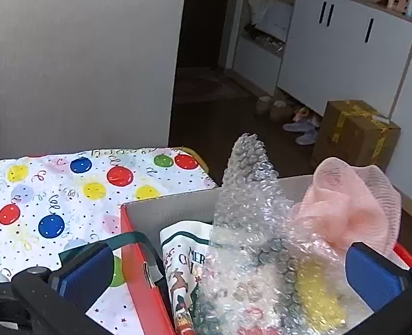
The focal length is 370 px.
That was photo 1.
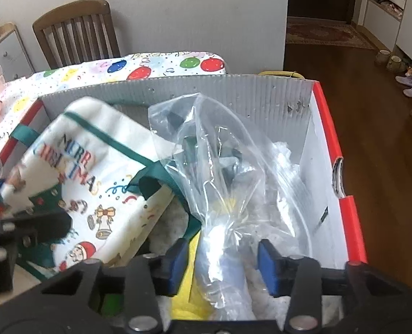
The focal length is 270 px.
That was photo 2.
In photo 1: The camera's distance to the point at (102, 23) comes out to 1.16 metres.
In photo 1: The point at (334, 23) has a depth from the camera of 2.07 metres.
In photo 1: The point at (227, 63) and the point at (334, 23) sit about 1.25 metres from each other.
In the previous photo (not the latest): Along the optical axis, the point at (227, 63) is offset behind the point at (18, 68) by 2.07 metres.
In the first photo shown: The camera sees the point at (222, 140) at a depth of 2.27 metres.
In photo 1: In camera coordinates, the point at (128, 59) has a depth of 1.27 metres.
